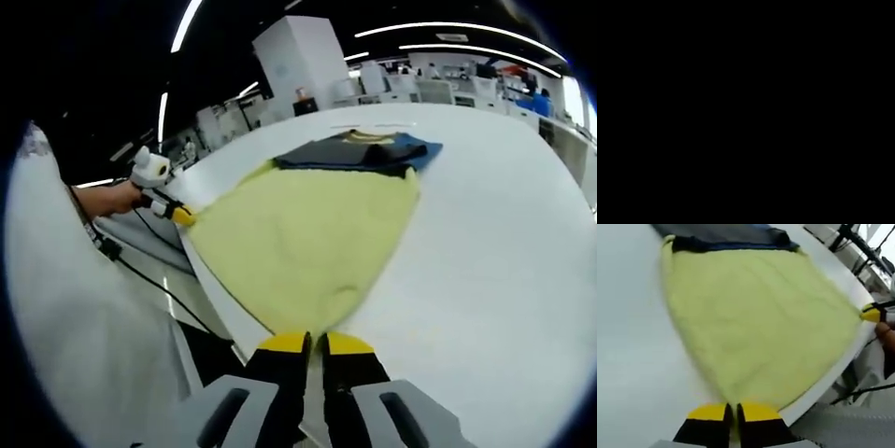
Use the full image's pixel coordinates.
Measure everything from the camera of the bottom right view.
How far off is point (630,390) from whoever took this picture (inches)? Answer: Approx. 4.0 in
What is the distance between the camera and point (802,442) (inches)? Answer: Approx. 2.4 in
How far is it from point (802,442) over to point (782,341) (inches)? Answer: Approx. 5.1 in
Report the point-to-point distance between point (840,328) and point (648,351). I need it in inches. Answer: Approx. 10.8 in
